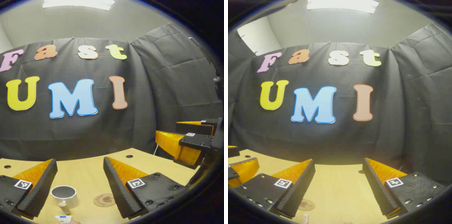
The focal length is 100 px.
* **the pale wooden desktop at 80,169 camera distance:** 19.1 inches
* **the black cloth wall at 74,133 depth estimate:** 27.4 inches
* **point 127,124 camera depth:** 33.9 inches
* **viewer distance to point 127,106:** 34.3 inches
